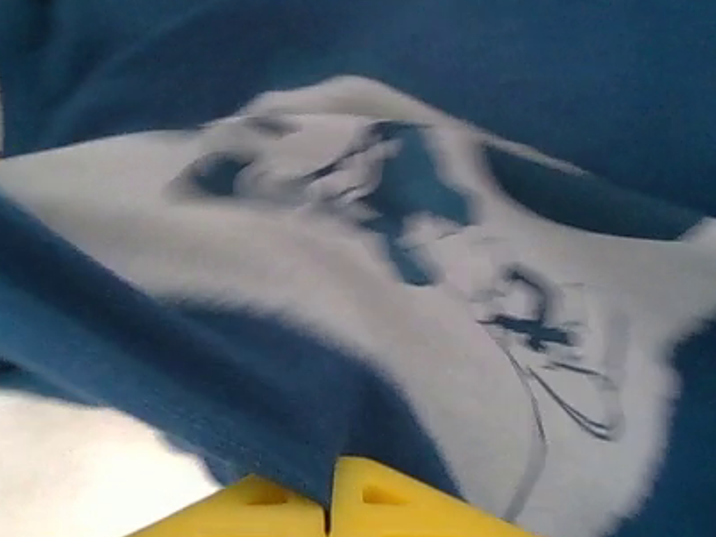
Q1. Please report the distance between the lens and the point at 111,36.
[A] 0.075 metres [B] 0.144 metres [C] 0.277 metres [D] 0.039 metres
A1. [C] 0.277 metres

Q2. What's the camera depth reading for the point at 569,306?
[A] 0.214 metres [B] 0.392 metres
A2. [A] 0.214 metres

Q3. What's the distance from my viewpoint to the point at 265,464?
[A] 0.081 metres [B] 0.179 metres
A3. [A] 0.081 metres

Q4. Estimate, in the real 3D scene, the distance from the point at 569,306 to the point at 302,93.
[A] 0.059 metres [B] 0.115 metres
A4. [B] 0.115 metres

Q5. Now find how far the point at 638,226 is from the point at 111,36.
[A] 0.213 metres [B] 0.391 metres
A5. [A] 0.213 metres

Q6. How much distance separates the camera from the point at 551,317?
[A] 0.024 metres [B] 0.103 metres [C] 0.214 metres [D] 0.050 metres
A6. [C] 0.214 metres

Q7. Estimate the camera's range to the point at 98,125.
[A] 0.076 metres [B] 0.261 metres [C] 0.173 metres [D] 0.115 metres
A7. [B] 0.261 metres

